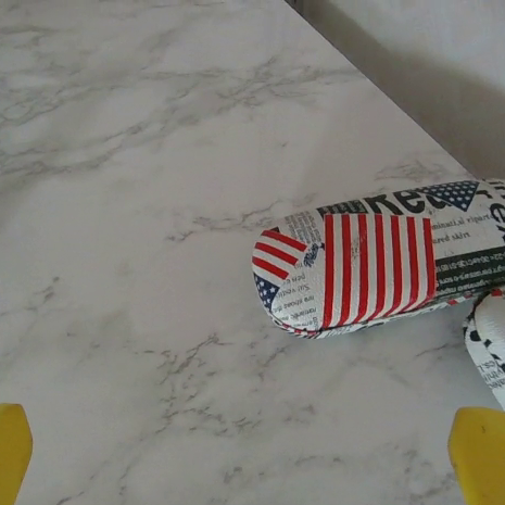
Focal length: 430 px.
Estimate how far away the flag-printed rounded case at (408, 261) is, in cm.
21.3
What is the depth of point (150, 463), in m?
0.18
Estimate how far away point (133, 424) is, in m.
0.19
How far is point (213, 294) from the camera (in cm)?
22.5
